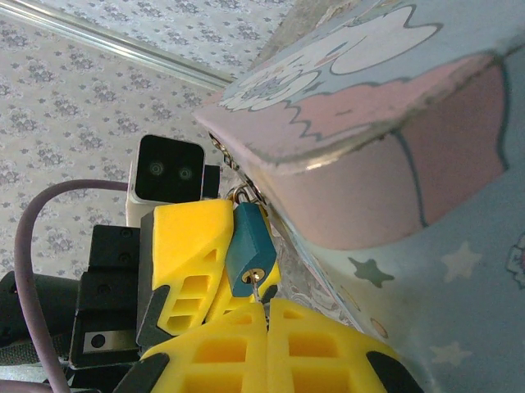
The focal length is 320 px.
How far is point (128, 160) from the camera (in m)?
0.740
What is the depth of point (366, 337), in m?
0.068
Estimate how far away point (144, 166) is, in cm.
19.5
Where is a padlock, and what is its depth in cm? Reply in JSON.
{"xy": [252, 254], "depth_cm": 10.6}
